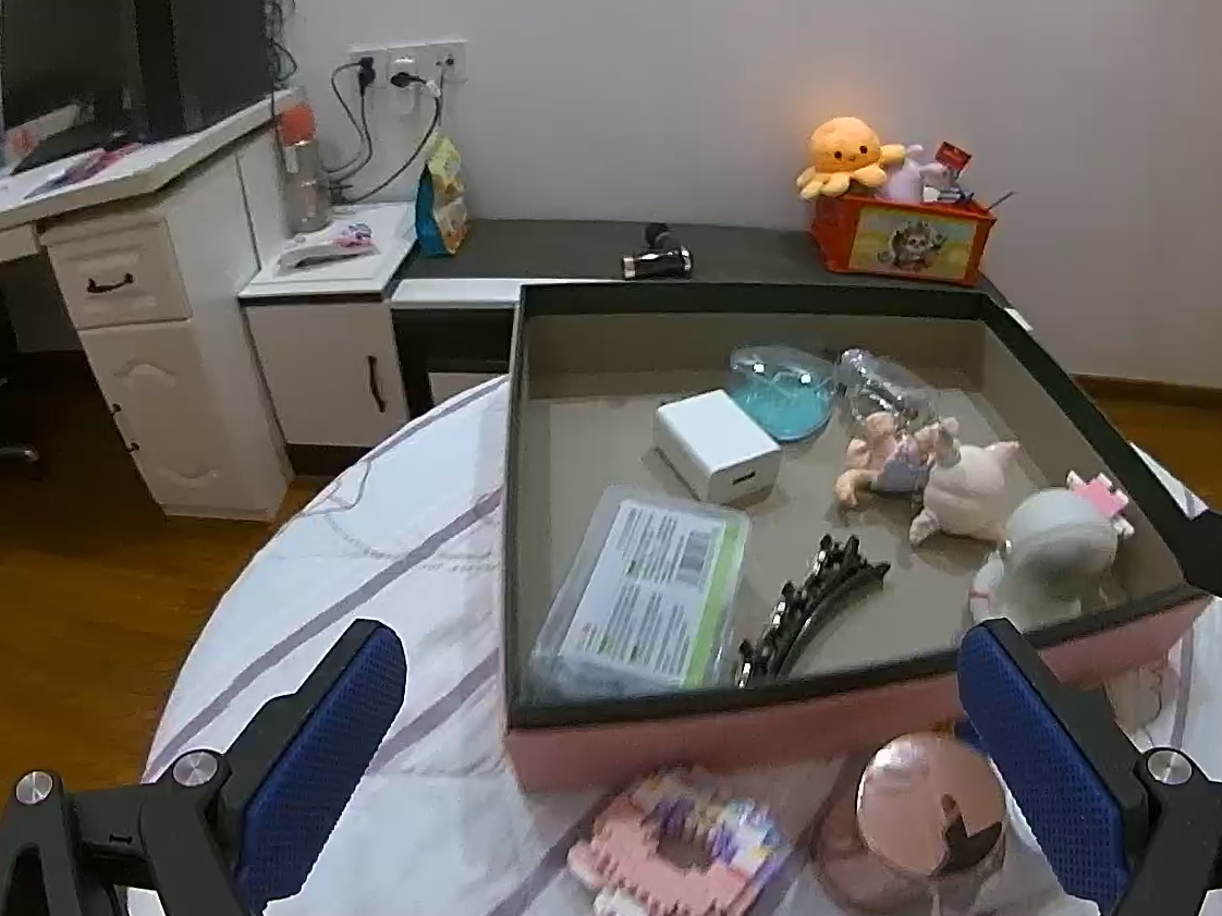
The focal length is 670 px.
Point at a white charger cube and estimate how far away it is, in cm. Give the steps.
Position in the image: (706, 435)
Edges: (681, 399), (755, 494)
Size in pixels = sqrt((755 - 681)**2 + (494 - 399)**2) = 120 px
Physical size ~ 5.6 cm
Depth = focal length * physical size / size in pixels = 670 * 5.6 / 120 = 31.3 cm
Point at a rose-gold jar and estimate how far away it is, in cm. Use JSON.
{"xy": [918, 822], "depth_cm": 14.9}
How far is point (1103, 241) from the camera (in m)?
1.434
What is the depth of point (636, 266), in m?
1.135
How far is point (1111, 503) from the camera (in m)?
0.259
